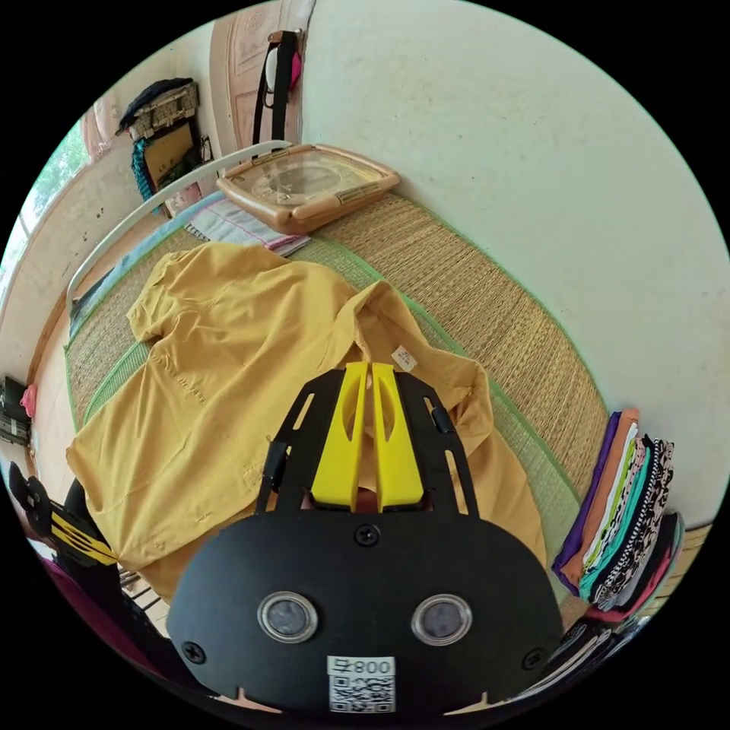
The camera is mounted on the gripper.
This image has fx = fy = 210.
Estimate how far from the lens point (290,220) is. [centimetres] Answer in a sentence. Point (290,220) appears at a camera distance of 33.0 cm.
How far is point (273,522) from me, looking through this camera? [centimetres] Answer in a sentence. The camera sees point (273,522) at a depth of 4.6 cm.
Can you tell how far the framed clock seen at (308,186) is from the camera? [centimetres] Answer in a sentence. From the lens, the framed clock seen at (308,186) is about 38.2 cm away.
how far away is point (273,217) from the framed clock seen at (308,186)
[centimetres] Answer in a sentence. The distance separating the framed clock seen at (308,186) and point (273,217) is roughly 16.2 cm.
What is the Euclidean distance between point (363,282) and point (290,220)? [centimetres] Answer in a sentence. Point (363,282) and point (290,220) are 19.0 cm apart.
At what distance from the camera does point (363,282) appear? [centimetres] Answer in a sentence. In this image, the depth of point (363,282) is roughly 37.3 cm.
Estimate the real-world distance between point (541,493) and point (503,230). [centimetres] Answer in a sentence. As the crow flies, point (541,493) to point (503,230) is 57.3 cm.
